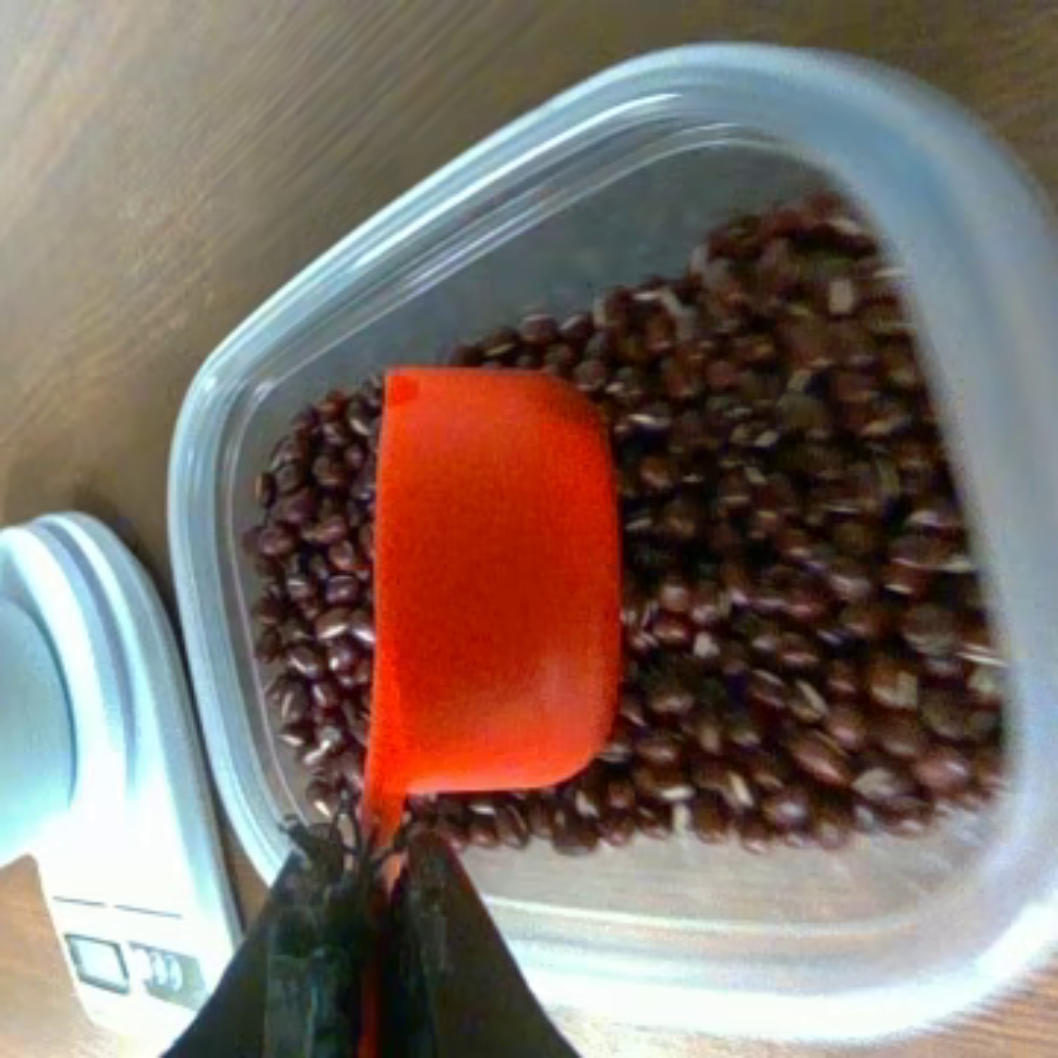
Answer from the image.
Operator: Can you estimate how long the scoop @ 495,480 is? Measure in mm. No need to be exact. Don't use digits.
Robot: Fifty-six millimetres.
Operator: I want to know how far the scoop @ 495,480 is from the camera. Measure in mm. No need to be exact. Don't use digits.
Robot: One hundred twenty-one millimetres.
